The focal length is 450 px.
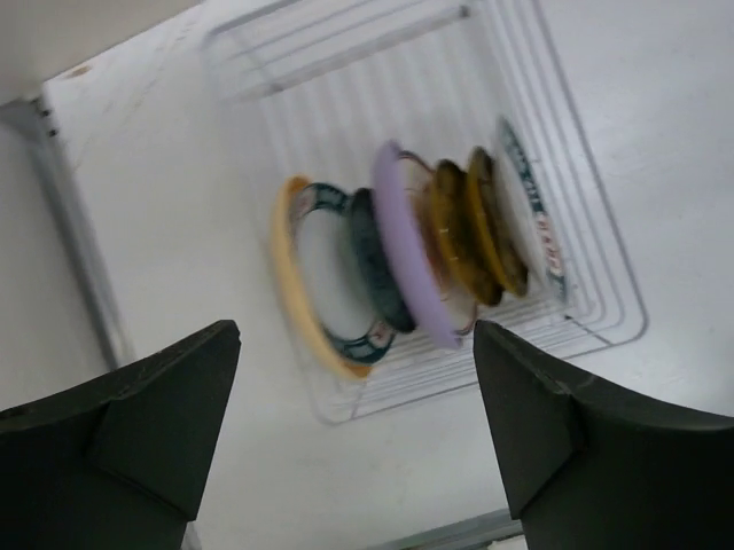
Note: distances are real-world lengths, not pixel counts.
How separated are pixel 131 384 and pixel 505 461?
0.306 feet

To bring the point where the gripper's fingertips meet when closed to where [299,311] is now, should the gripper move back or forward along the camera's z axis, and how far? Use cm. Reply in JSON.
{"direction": "forward", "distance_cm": 18.4}

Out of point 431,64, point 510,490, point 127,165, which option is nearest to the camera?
point 510,490

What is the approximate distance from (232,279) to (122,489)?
481 mm

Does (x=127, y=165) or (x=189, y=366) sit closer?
(x=189, y=366)

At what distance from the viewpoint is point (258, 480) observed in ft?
1.779

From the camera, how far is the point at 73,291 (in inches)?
24.15

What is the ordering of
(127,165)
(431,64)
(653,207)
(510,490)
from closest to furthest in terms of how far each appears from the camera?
1. (510,490)
2. (653,207)
3. (431,64)
4. (127,165)

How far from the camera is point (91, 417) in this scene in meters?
0.075

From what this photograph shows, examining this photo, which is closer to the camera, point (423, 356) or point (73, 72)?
point (423, 356)

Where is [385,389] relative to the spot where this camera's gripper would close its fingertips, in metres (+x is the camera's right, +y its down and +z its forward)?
(0.024, 0.108, 0.369)

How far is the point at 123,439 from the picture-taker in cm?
8.4

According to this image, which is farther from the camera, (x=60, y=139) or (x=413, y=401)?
(x=60, y=139)

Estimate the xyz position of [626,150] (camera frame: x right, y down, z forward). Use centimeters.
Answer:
(27.6, -14.1, 47.9)

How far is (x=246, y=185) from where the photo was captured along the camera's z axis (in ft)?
1.787

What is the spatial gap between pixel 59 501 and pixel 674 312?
1.796ft

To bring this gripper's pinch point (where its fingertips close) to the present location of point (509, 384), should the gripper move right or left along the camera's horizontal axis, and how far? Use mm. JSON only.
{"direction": "right", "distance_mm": 41}

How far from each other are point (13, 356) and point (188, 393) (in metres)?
0.534

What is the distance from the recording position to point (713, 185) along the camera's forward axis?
1.526 ft

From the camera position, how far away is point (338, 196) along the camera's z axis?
0.444m

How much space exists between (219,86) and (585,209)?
1.490ft

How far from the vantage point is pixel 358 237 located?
0.367 m

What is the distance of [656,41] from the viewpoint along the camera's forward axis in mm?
474

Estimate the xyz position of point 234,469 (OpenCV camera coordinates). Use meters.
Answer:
(-0.167, 0.230, 0.547)

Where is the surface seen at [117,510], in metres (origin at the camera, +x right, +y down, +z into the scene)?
(-0.046, 0.042, 0.082)

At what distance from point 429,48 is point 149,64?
0.352m

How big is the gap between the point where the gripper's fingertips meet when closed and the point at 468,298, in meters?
0.291
